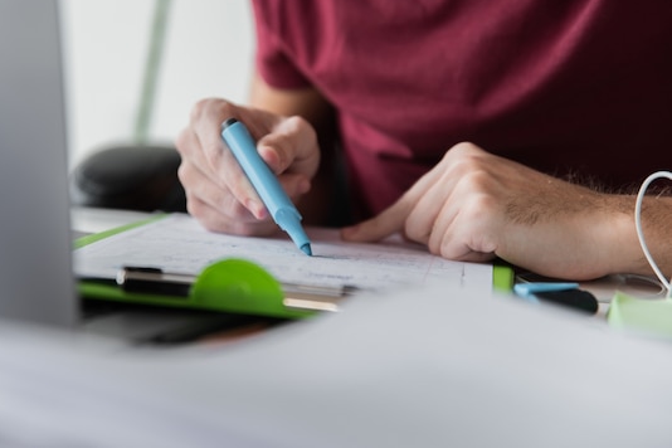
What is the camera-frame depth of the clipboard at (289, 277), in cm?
49.0
